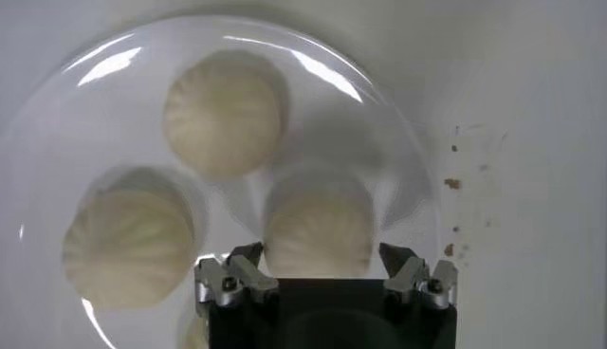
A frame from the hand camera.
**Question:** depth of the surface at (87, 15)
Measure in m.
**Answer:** The range from the camera to the surface at (87, 15) is 0.220 m.

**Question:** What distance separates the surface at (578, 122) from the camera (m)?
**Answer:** The distance between the camera and the surface at (578, 122) comes out to 0.269 m.

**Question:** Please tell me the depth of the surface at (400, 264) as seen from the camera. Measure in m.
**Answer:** The surface at (400, 264) lies at roughly 0.183 m from the camera.

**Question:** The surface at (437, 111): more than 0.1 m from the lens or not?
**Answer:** Yes.

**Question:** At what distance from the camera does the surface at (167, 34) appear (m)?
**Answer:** Looking through the camera, the surface at (167, 34) is about 0.217 m away.

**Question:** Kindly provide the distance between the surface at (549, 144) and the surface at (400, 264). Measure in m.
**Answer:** From the surface at (549, 144) to the surface at (400, 264) it is 0.193 m.

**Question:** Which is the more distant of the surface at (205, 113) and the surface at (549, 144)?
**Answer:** Between the surface at (549, 144) and the surface at (205, 113), the one that lies farther from the camera is the surface at (549, 144).

